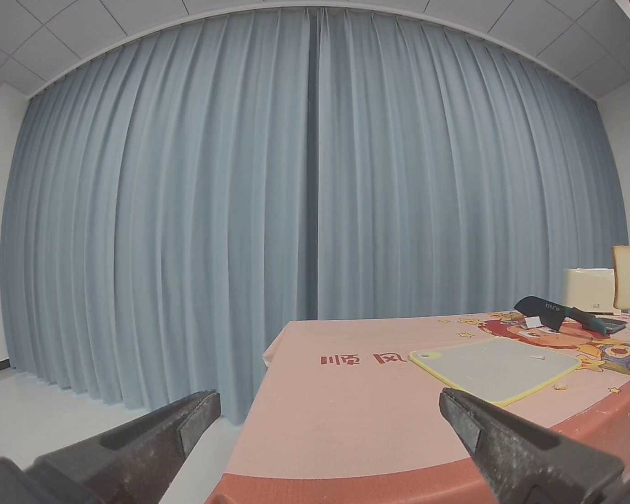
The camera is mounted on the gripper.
Q: Compare the spot at column 264, row 440 with the spot at column 368, row 302: which one is closer to the camera? Tell me briefly.
A: The spot at column 264, row 440 is nearer.
Q: The spot at column 279, row 123 is less than 200 cm from camera, true? Yes or no?
A: yes
Q: Find the depth of the spot at column 145, row 163. Report lengths in cm. Tell me briefly.
A: It's 122.0 cm away.
Q: Estimate how far from the lens the spot at column 334, row 257 is. Report lengths in cm. Tell me briefly.
A: Around 116.7 cm.
Q: How far does the camera sit from the spot at column 514, row 137, in cm? Tell me briefly.
A: Maybe 126.3 cm.
Q: how about the spot at column 410, row 267, is it farther than 200 cm from the camera
Yes or no?
A: no
Q: How far is the spot at column 279, row 123 located from the spot at column 264, row 440, in cm? Tell me briefly.
A: Roughly 139.5 cm in a straight line.
